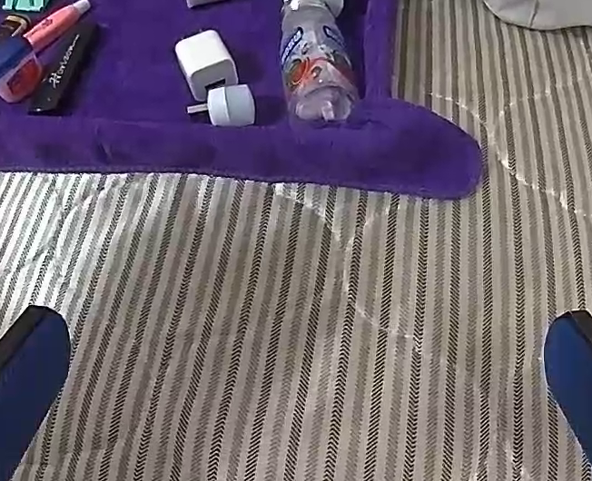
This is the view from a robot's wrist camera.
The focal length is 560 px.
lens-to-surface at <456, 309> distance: 24.9 centimetres
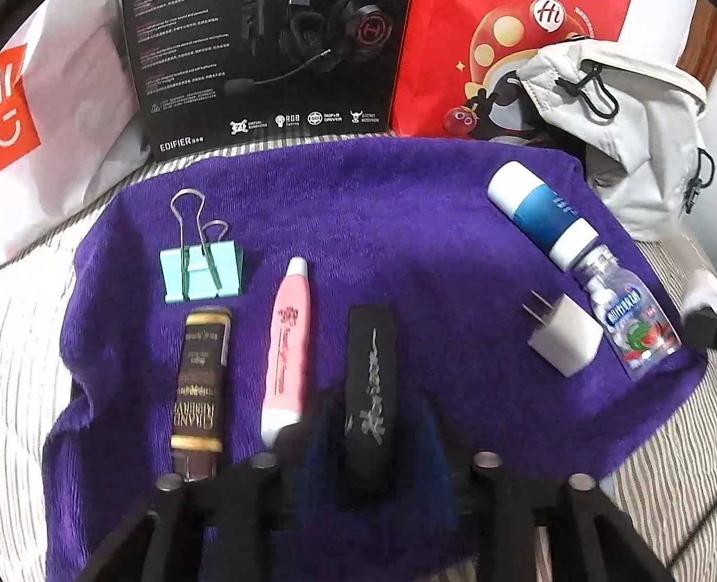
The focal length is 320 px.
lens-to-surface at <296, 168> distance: 17.7 centimetres
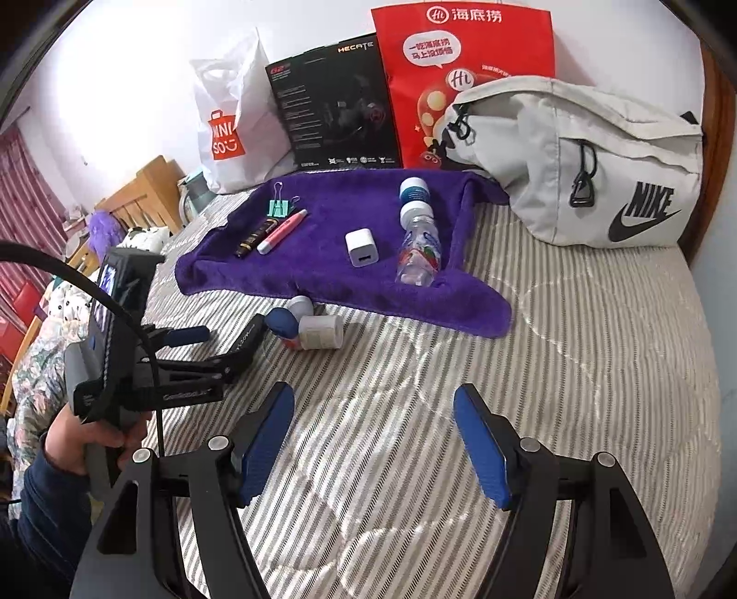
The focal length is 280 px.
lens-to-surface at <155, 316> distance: 33.5 centimetres
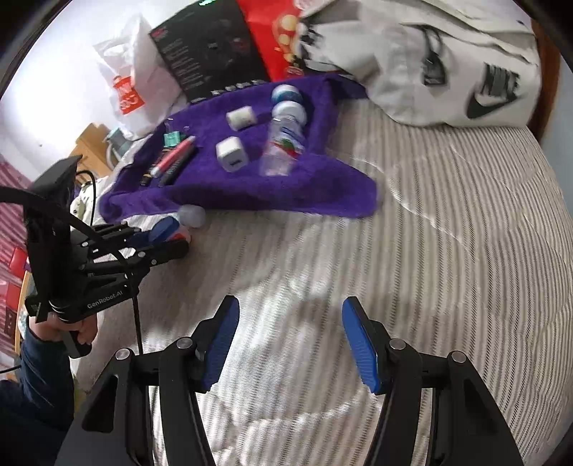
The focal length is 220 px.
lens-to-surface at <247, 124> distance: 26.0 centimetres
